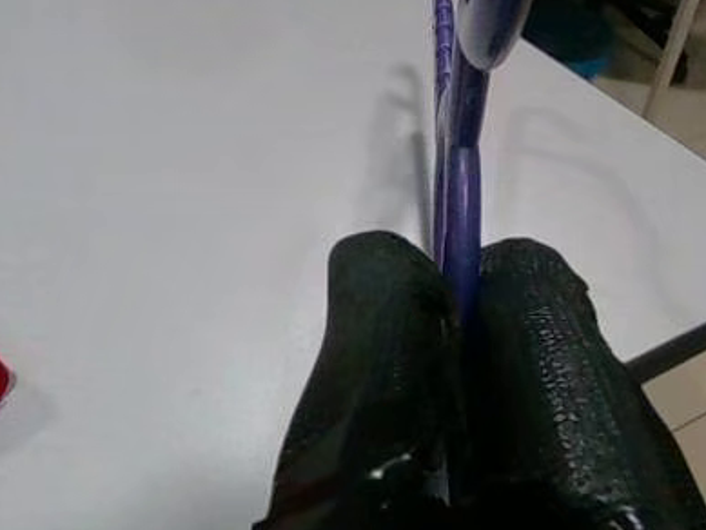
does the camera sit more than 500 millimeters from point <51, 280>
no
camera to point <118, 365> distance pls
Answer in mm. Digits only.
196
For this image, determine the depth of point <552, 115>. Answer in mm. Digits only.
305
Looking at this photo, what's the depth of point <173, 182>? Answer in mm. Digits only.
256
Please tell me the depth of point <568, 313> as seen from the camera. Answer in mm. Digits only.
75
